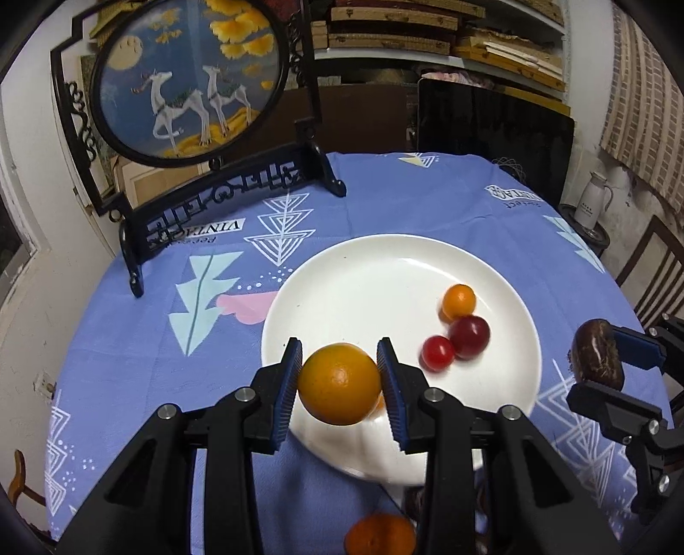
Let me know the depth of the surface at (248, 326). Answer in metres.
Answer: 0.261 metres
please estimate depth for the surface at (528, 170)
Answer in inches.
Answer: 38.9 inches
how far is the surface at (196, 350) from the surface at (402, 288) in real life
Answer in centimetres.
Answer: 23.1 centimetres
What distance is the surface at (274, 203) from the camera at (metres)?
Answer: 0.440 metres
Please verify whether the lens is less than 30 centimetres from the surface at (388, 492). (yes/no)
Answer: Yes
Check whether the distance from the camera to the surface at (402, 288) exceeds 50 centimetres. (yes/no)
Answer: No
